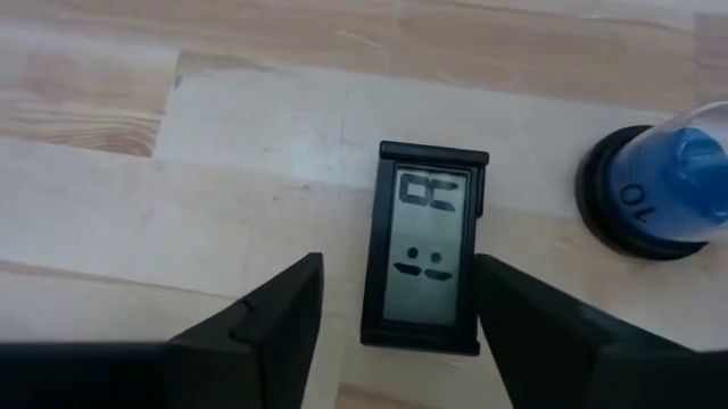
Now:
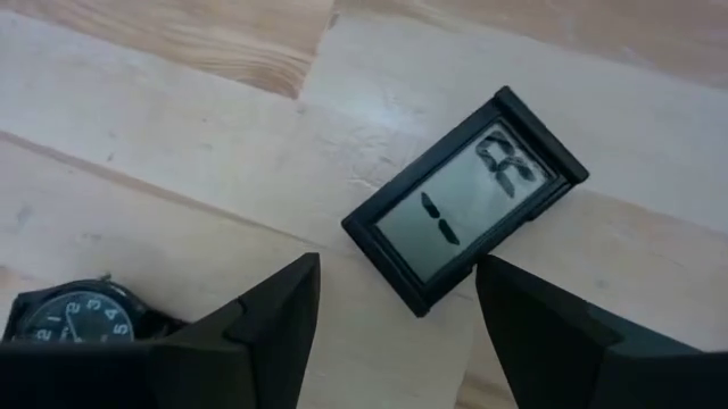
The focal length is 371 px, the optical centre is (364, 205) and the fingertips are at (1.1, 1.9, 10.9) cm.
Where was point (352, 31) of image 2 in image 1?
[195, 87]
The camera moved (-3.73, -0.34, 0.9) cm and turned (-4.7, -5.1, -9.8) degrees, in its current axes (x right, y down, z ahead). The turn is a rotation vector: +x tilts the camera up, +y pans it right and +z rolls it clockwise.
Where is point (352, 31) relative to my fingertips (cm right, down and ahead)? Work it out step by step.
Same point in image 1: (195, 87)
Lens distortion: small
With the camera's turn undone = (195, 87) rotated by (4.7, 5.1, 9.8) degrees = (253, 33)
Parallax in x = 253 − 352 = -99 px
Pixels from centre = 253 − 364 = -111 px
Depth = (focal length × move right − pixels from centre × move ahead) ÷ parallax = (371 × (-3.73) − (-111) × 0.9) ÷ (-99) = (-1383.83 − (-99.9)) ÷ (-99) = -1283.93 ÷ (-99) = 13.0 cm
Right of the camera = (x − centre x) × depth ÷ focal length = (352 − 364) × 13.0 ÷ 371 = -0.4 cm
Down from the camera = (y − centre y) × depth ÷ focal length = (31 − 205) × 13.0 ÷ 371 = -6.1 cm
Offset = (right, down, depth) − fingertips = (-0.4, -6.1, 13.0) − (1.1, 1.9, 10.9) = (-1.5, -8.0, 2.1) cm
Would closing now pinch that exact spot? no
